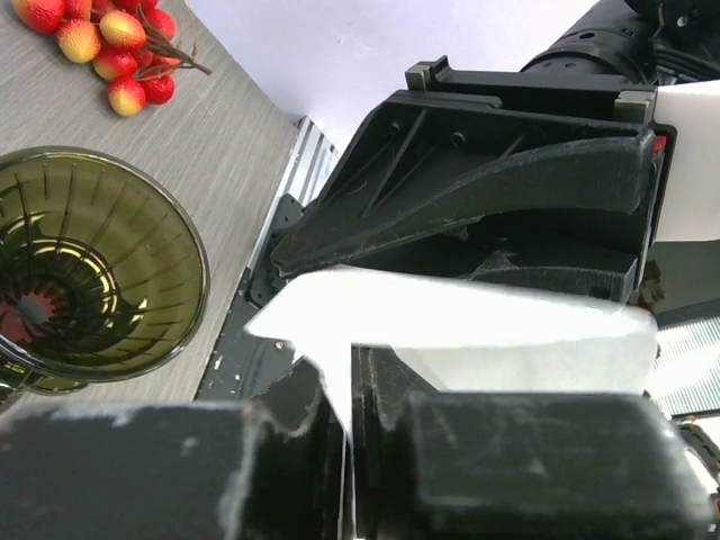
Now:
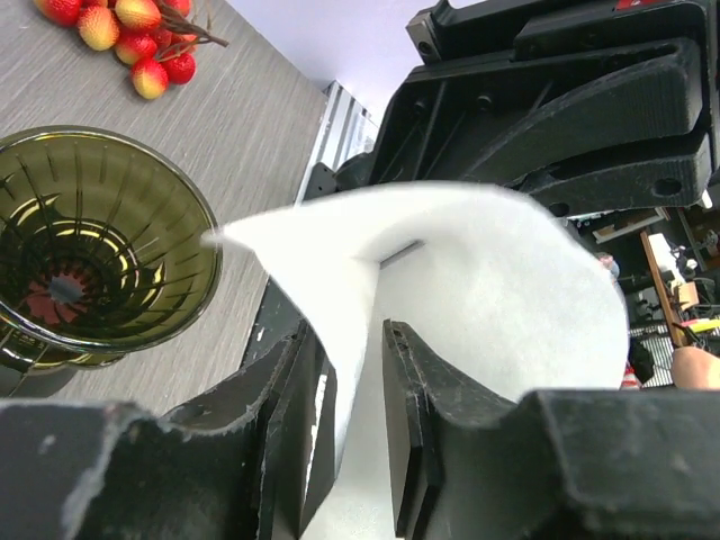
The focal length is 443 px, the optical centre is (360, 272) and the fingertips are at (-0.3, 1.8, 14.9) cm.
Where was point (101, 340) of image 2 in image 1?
[86, 367]
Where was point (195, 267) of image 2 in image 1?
[180, 296]
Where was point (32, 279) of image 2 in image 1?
[3, 297]
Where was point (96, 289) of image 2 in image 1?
[67, 311]
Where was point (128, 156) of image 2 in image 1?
[124, 182]
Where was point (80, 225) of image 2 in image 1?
[61, 245]
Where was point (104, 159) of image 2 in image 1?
[99, 182]
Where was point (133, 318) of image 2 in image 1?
[112, 345]
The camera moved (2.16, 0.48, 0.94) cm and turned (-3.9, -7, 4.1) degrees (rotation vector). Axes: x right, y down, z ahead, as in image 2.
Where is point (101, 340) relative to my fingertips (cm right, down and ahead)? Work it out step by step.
In image 1: (86, 367)
Lens distortion: small
Without the rotation = (86, 367) rotated by (3.9, 7, -4.1) degrees = (164, 347)
Parallax in x = 164 - 101 = 63 px
Pixels from centre = 164 - 360 = -196 px
Depth = (focal length * move right - pixels from centre * move ahead) / parallax = (443 * 2.16 - (-196) * 0.94) / 63 = (956.88 - (-184.24)) / 63 = 1141.12 / 63 = 18.1 cm
Right of the camera = (x - centre x) * depth / focal length = (101 - 360) * 18.1 / 443 = -10.6 cm
Down from the camera = (y - centre y) * depth / focal length = (340 - 272) * 18.1 / 443 = 2.8 cm
Offset = (right, down, depth) - fingertips = (-10.6, 2.8, 18.1) - (-0.3, 1.8, 14.9) = (-10.3, 1.0, 3.2) cm
Between the fingers? no
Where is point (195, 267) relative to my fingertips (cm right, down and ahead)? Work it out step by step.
In image 1: (180, 296)
Lens distortion: small
Without the rotation = (180, 296) rotated by (3.9, 7, -4.1) degrees = (242, 276)
Parallax in x = 242 - 195 = 47 px
Pixels from centre = 242 - 360 = -118 px
Depth = (focal length * move right - pixels from centre * move ahead) / parallax = (443 * 2.16 - (-118) * 0.94) / 47 = (956.88 - (-110.92)) / 47 = 1067.8 / 47 = 22.7 cm
Right of the camera = (x - centre x) * depth / focal length = (195 - 360) * 22.7 / 443 = -8.5 cm
Down from the camera = (y - centre y) * depth / focal length = (267 - 272) * 22.7 / 443 = -0.3 cm
Offset = (right, down, depth) - fingertips = (-8.5, -0.3, 22.7) - (-0.3, 1.8, 14.9) = (-8.2, -2.1, 7.8) cm
Between the fingers? no
